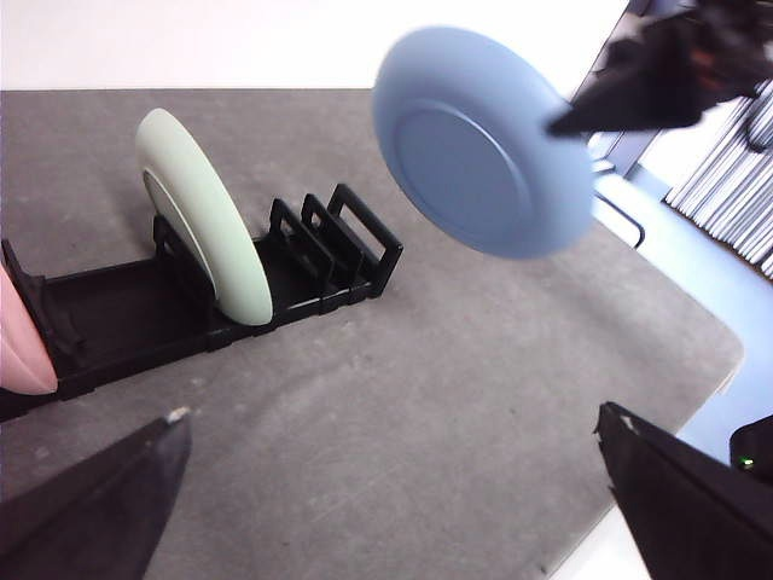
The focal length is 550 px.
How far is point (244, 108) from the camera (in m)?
0.847
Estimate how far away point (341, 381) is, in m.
0.539
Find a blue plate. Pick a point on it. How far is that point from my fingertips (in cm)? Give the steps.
Where the fingertips would meet: pixel (400, 422), depth ≈ 12.3 cm
Blue plate: pixel (463, 109), depth ≈ 36.3 cm
Forward = object depth − fingertip depth = 36.3 − 12.3 = 24.0 cm
Right of the fingertips ≈ 4.4 cm
Down from the fingertips ≈ -14.9 cm
Straight-line distance = √(forward² + right² + down²) = √(24.0² + 4.4² + (-14.9)²) = 28.6 cm
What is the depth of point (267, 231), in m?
0.660
